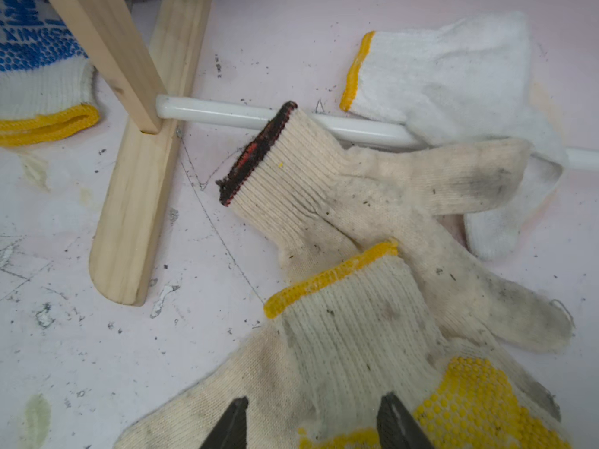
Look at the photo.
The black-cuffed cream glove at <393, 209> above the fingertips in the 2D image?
yes

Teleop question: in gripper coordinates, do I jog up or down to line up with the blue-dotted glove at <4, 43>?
up

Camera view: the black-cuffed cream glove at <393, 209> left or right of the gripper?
right

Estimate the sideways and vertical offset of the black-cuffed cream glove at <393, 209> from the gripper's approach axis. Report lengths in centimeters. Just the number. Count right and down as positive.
(4.2, -3.6)

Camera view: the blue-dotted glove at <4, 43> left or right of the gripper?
left

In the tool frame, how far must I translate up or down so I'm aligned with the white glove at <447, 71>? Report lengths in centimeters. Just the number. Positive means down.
-9.9

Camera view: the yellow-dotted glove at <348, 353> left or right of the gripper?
right

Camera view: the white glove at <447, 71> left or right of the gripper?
right

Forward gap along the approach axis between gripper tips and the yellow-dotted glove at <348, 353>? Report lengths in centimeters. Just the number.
3.1

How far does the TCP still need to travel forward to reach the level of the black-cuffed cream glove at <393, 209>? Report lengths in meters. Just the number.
0.083

